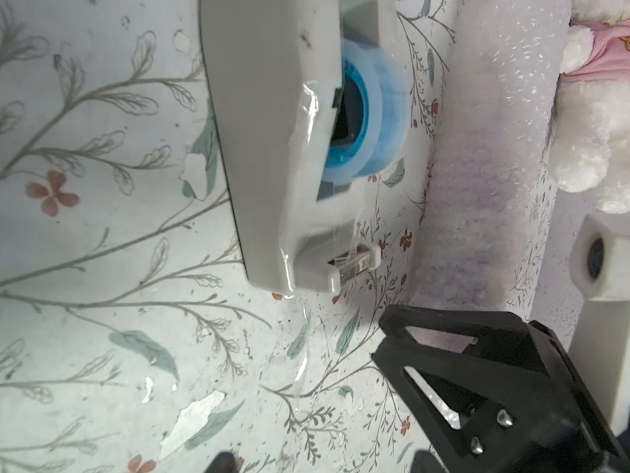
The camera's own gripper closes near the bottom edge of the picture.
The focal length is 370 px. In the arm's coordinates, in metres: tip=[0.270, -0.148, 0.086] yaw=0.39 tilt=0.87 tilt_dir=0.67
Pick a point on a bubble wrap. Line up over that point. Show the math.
Bubble wrap: pixel (478, 229)
Going straight down, the gripper lands at: (184, 365)
Gap right in the image ≈ 0.194 m
Gap up in the image ≈ 0.027 m
Image right, in the arm's axes = (cos(yaw), sin(yaw)) = (cos(0.39), sin(0.39)) = (0.925, 0.380)
Image up, in the arm's axes = (-sin(yaw), cos(yaw)) = (-0.380, 0.925)
Move = gap right × image right + gap up × image up = 0.194 × (0.925, 0.380) + 0.027 × (-0.380, 0.925) = (0.169, 0.099) m
New position = tip + move = (0.270, -0.148) + (0.169, 0.099) = (0.439, -0.049) m
Distance to move = √(0.169² + 0.099²) = 0.196 m
Lined up before moving (within 0.02 m)? 0.196 ≥ 0.02, so no
